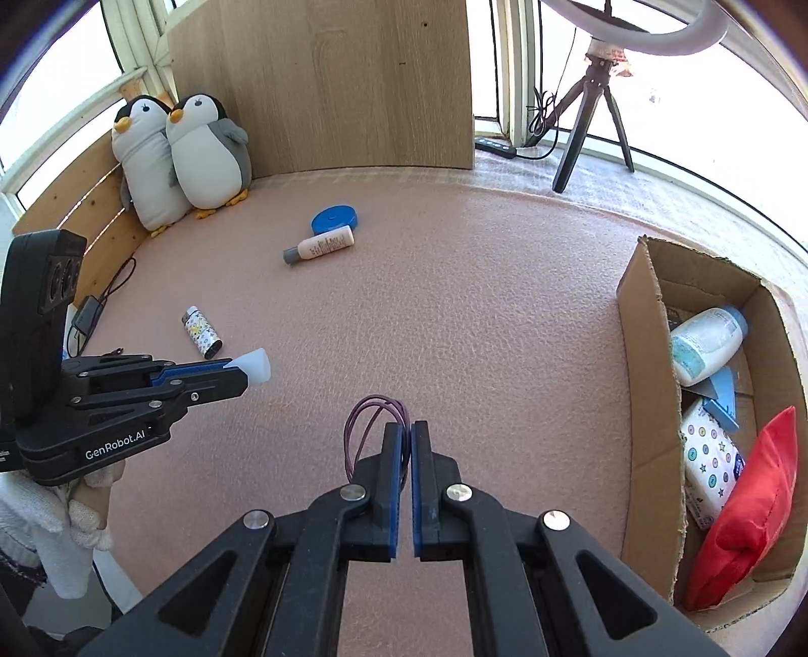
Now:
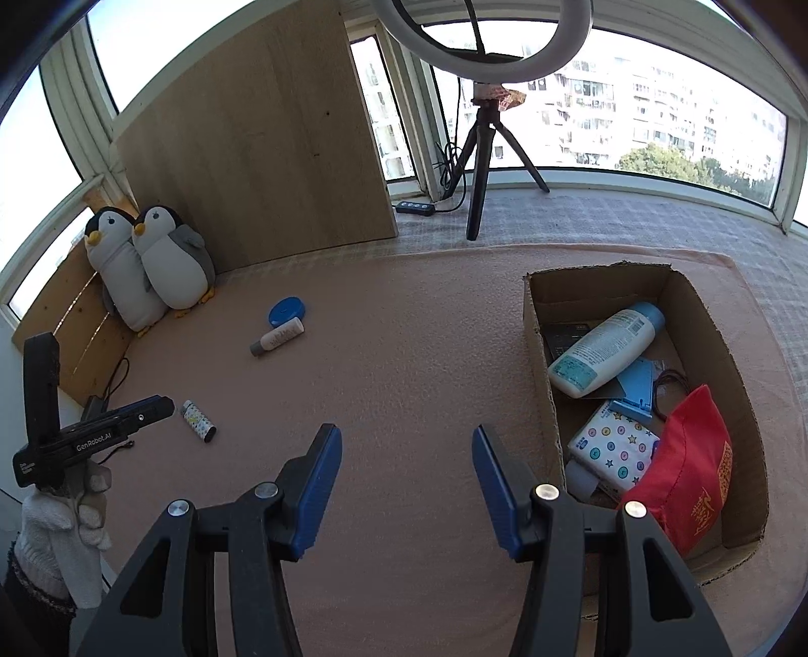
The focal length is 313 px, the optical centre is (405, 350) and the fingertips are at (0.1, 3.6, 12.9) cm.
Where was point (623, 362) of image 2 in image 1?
[720, 361]
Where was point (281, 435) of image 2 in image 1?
[309, 362]
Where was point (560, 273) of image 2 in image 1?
[671, 247]
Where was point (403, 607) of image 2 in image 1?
[439, 610]
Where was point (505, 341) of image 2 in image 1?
[596, 305]
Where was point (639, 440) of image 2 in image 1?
[726, 449]
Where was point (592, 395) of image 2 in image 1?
[693, 388]
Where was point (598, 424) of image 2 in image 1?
[696, 422]
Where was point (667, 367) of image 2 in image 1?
[741, 381]
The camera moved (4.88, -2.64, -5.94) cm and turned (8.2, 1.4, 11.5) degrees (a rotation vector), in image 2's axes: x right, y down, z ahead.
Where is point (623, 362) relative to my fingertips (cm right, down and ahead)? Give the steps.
Match in image 1: (720, 361)
Lens distortion: too large to triangulate
Estimated depth ≈ 19.6 cm
Right of the camera ≈ 16.7 cm
Down from the camera ≈ 0.9 cm
Offset = (right, down, depth) - fingertips = (16.7, 0.9, 19.6) - (0.1, 3.6, 12.9) = (16.6, -2.7, 6.7) cm
Would closing now pinch that exact spot? no
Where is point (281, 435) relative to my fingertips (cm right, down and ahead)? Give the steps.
Match in image 1: (309, 362)
Lens distortion: too large to triangulate
Estimated depth ≈ 28.4 cm
Right of the camera ≈ -12.3 cm
Down from the camera ≈ 8.3 cm
Offset = (right, down, depth) - fingertips = (-12.3, 8.3, 28.4) - (0.1, 3.6, 12.9) = (-12.4, 4.7, 15.5) cm
Would closing now pinch that exact spot? no
